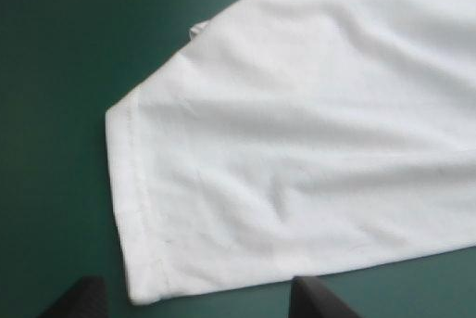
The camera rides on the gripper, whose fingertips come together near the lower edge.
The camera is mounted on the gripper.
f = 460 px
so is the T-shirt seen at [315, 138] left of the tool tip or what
no
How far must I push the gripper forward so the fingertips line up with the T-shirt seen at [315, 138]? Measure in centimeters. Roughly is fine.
18
